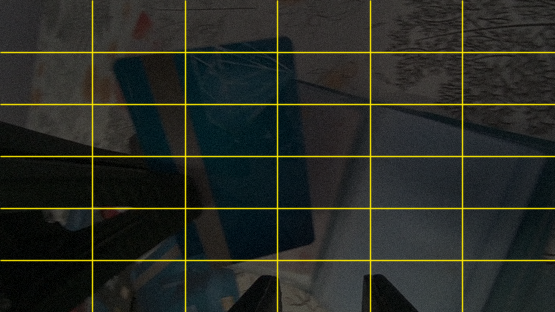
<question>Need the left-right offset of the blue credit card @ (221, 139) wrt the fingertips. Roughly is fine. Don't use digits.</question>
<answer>four centimetres to the left</answer>
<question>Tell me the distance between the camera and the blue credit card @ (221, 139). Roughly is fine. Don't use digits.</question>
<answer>eleven centimetres</answer>
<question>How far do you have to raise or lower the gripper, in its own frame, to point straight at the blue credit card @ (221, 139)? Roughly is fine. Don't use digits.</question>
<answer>three centimetres up</answer>
